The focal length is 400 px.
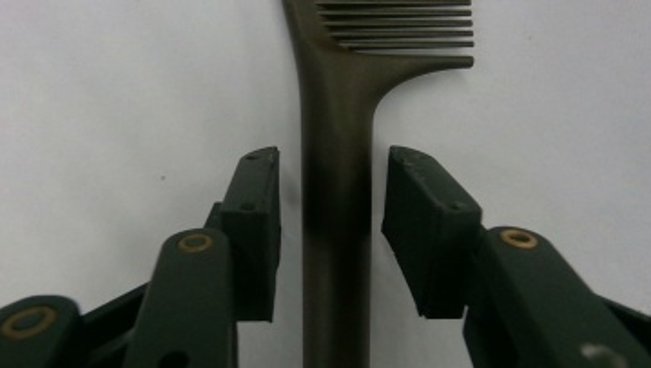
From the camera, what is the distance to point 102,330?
0.062 m

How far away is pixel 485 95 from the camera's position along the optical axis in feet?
0.374

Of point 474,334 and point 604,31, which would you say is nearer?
point 474,334

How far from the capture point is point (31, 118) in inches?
4.58

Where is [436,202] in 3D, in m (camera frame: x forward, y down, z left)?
(0.075, 0.003, -0.021)

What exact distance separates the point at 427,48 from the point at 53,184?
0.384 ft

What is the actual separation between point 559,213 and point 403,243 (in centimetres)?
5.9

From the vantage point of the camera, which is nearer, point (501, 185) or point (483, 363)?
point (483, 363)

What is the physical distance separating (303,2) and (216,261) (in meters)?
0.065

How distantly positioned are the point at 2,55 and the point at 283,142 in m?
0.089

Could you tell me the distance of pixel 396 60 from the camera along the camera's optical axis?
94mm

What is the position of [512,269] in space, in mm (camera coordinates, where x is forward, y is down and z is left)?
(64, 14, -30)

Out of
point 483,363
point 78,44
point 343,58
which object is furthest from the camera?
point 78,44

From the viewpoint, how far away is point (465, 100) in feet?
0.375

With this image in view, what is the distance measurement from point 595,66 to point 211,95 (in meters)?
0.109

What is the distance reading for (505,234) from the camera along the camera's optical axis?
2.89 inches

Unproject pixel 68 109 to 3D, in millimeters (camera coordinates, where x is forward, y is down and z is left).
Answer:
(116, -23, 78)

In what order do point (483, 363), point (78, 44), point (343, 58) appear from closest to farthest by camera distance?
point (483, 363)
point (343, 58)
point (78, 44)

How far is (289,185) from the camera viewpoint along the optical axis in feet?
0.388

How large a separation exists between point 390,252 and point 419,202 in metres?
0.040

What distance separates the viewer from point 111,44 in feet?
0.371

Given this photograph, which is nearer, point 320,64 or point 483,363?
point 483,363

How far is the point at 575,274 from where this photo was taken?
64 mm
